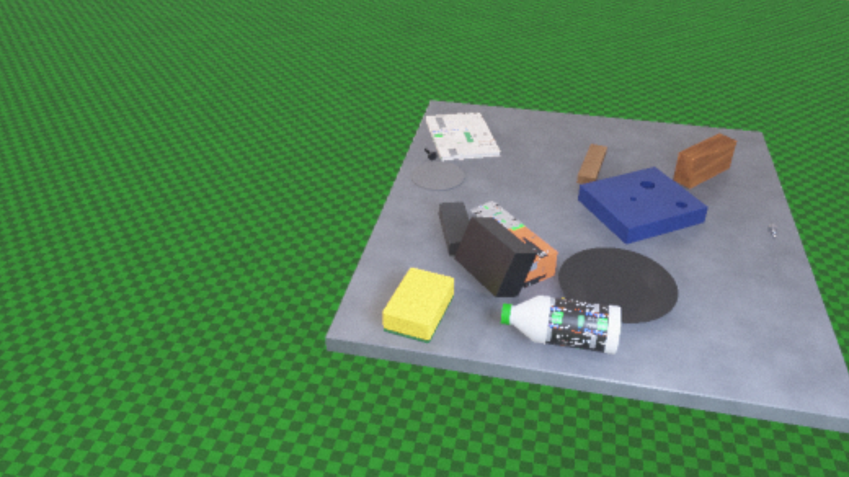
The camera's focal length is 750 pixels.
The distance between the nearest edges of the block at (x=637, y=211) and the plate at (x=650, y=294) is 3.4cm.
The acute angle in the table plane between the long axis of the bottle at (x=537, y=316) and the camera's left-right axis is 12°.
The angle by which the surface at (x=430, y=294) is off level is 0°.
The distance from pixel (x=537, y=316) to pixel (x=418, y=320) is 16.7cm.
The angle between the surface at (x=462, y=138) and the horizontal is 0°.
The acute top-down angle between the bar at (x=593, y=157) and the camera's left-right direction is 69°.
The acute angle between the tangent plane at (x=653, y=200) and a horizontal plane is 0°.
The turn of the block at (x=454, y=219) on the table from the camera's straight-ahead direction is 8°.
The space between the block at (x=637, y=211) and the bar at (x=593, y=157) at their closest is 2.8cm.
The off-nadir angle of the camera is 53°.
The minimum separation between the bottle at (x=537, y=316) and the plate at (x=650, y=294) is 1.0cm.
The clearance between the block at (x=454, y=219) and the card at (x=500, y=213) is 1.7cm.
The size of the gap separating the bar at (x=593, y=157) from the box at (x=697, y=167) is 13.7cm.
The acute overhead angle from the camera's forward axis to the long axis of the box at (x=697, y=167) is 53°.
